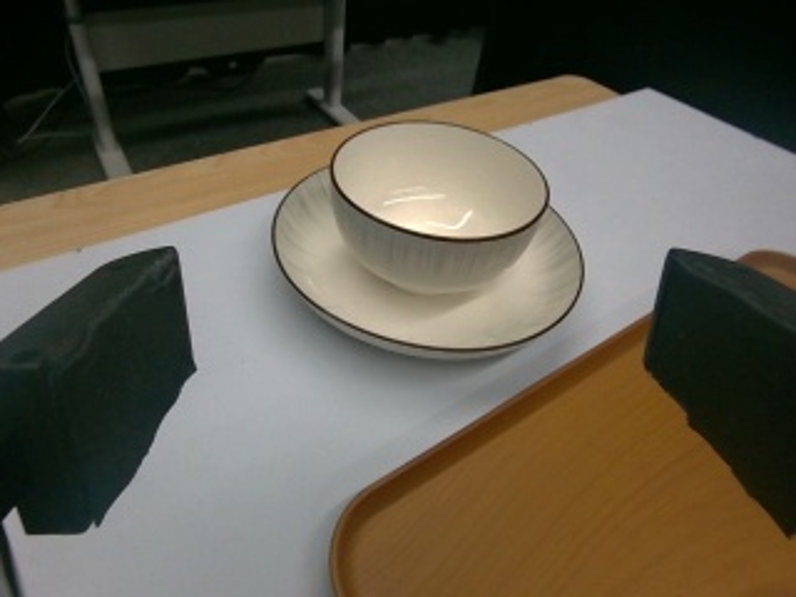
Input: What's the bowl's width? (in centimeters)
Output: Approximately 11.2 cm.
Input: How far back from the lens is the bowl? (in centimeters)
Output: I'd say 34.6 cm.
